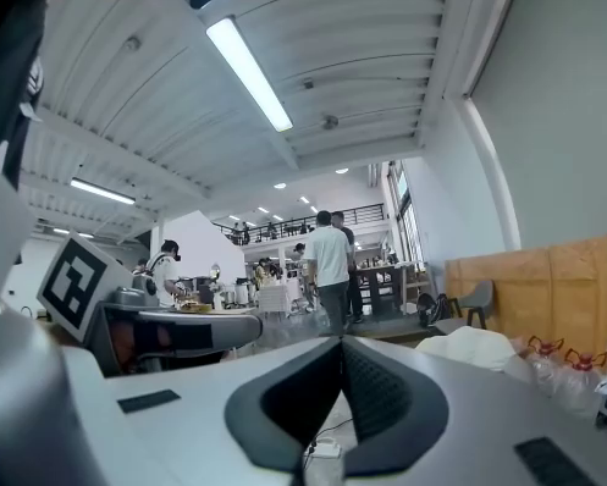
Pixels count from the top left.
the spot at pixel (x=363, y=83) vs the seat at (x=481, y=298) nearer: seat at (x=481, y=298)
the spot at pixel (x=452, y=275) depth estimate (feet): 5.9
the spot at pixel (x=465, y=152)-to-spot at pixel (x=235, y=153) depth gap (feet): 4.4
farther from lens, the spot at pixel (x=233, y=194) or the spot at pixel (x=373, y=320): spot at pixel (x=233, y=194)
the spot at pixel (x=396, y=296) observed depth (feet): 9.2
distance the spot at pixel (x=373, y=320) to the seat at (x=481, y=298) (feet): 5.2
